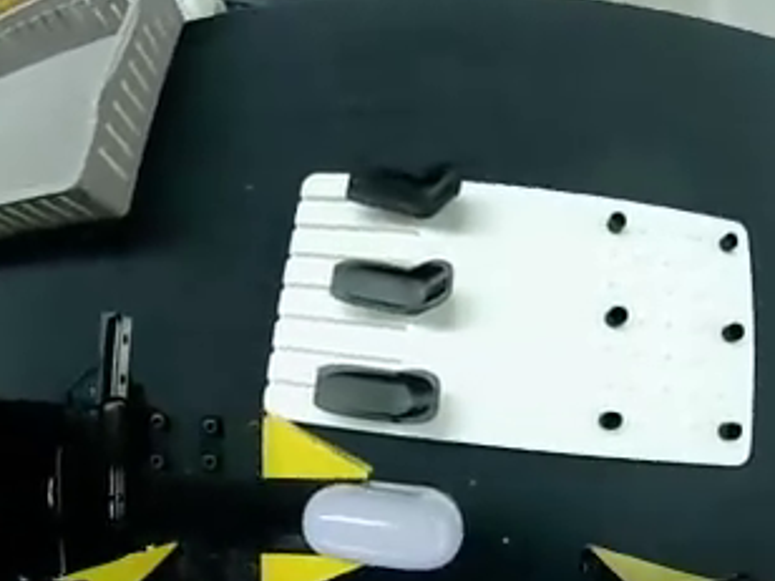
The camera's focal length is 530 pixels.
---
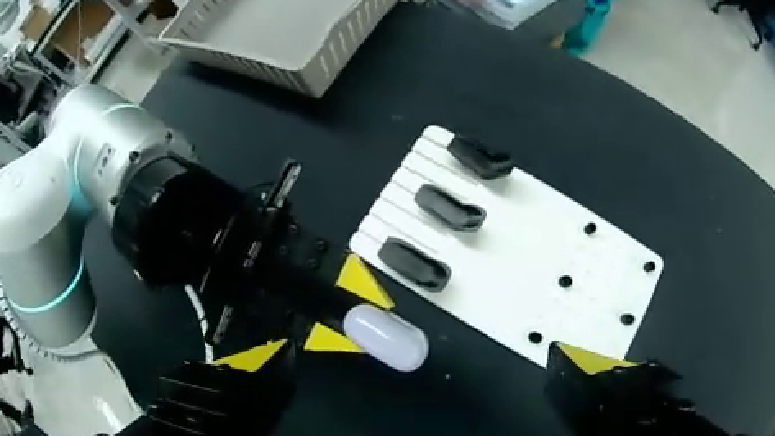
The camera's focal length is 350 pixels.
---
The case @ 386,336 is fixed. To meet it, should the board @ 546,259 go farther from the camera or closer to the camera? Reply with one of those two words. closer
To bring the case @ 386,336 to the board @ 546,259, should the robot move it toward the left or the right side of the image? right
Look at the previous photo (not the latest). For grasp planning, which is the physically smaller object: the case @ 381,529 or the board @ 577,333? the case
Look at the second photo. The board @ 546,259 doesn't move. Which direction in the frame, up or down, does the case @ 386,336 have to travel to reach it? up
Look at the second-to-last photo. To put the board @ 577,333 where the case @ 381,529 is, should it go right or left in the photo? left
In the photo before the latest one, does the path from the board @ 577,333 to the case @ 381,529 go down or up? down
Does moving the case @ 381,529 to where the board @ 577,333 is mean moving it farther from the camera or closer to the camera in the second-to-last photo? farther
